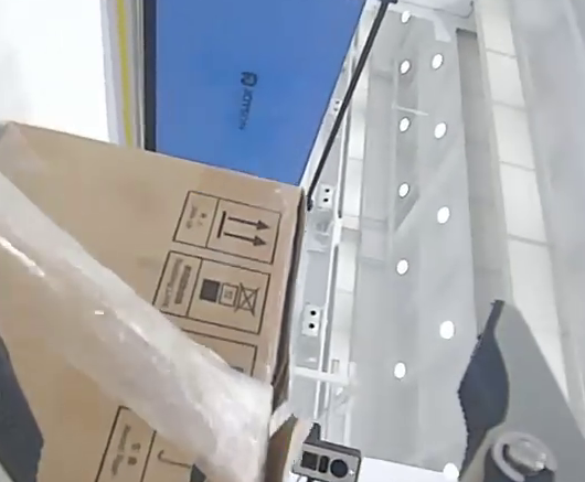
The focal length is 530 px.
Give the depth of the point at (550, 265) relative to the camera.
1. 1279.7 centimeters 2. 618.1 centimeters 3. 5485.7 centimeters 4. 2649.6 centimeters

2.

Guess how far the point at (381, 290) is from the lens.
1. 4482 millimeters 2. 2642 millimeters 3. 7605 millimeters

3.

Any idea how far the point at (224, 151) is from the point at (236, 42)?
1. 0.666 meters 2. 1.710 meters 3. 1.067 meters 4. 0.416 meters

1.

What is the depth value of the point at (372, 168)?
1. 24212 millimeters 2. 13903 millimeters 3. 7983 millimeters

3.

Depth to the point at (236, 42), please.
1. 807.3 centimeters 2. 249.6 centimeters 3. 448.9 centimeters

2.

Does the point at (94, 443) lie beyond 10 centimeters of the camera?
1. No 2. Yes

2.

